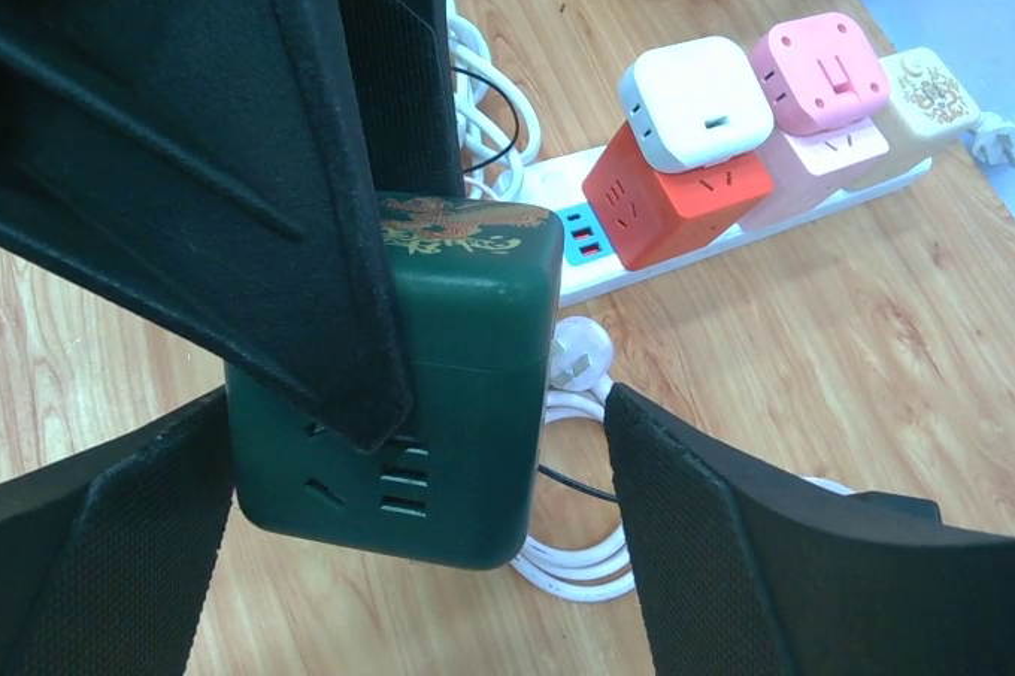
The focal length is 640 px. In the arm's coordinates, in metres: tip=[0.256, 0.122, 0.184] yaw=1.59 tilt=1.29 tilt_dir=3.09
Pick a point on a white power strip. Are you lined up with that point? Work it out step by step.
White power strip: pixel (593, 273)
Where the gripper would land if lowered straight down: (423, 398)
Offset right in the image ≈ 0.116 m
Offset up in the image ≈ 0.115 m
Image right, in the arm's axes = (cos(yaw), sin(yaw)) = (cos(1.59), sin(1.59)) = (-0.019, 1.000)
Image up, in the arm's axes = (-sin(yaw), cos(yaw)) = (-1.000, -0.019)
Move = offset right · image right + offset up · image up = 0.116 · (-0.019, 1.000) + 0.115 · (-1.000, -0.019) = (-0.117, 0.114) m
Goal = tip + move = (0.256, 0.122) + (-0.117, 0.114) = (0.139, 0.236) m
Length of the move = √((-0.117)² + 0.114²) = 0.163 m
Lined up (within 0.02 m)? 0.163 ≥ 0.02, so no
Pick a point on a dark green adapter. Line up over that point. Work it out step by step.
Dark green adapter: pixel (421, 500)
Where the gripper would land if lowered straight down: (423, 398)
Offset right in the image ≈ -0.006 m
Offset up in the image ≈ -0.027 m
Image right, in the arm's axes = (cos(yaw), sin(yaw)) = (cos(1.59), sin(1.59)) = (-0.019, 1.000)
Image up, in the arm's axes = (-sin(yaw), cos(yaw)) = (-1.000, -0.019)
Move = offset right · image right + offset up · image up = -0.006 · (-0.019, 1.000) + (-0.027) · (-1.000, -0.019) = (0.027, -0.005) m
Goal = tip + move = (0.256, 0.122) + (0.027, -0.005) = (0.283, 0.117) m
Length of the move = √(0.027² + (-0.005)²) = 0.027 m
Lined up already (within 0.02 m)? 0.027 ≥ 0.02, so no
